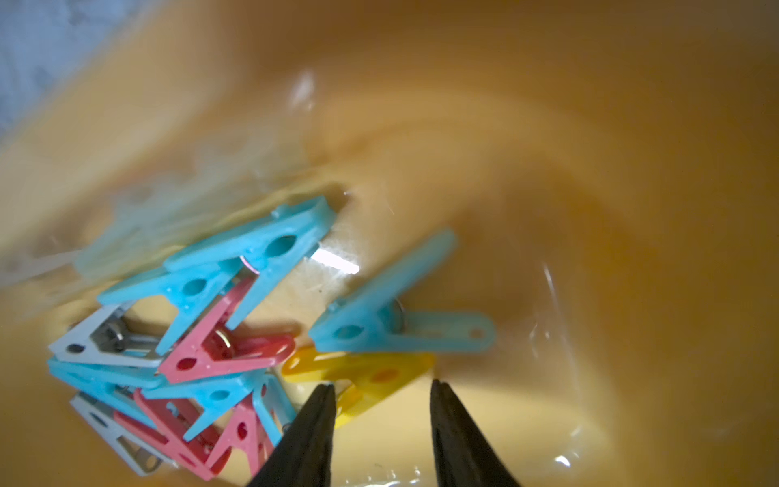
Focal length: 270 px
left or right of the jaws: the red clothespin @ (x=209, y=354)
Left.
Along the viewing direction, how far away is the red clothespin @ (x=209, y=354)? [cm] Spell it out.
Ten centimetres.
